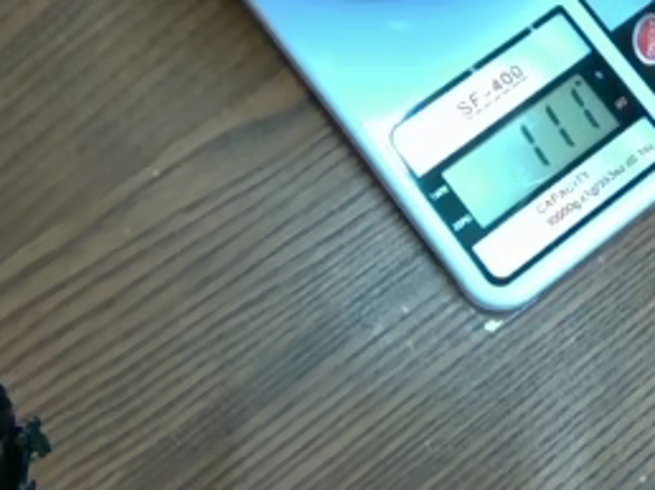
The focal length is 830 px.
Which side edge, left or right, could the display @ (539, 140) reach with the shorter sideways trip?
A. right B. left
A

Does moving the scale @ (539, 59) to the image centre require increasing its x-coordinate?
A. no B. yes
A

